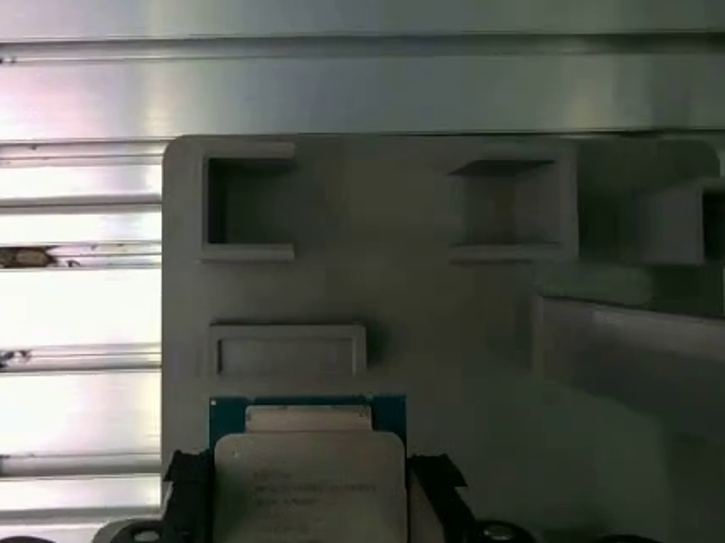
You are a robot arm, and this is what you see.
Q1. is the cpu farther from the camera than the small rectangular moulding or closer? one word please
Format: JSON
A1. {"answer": "closer"}

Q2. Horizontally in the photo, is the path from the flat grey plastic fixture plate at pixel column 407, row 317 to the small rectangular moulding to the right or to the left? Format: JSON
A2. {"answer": "left"}

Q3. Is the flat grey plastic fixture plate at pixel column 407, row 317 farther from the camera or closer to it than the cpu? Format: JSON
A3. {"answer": "farther"}

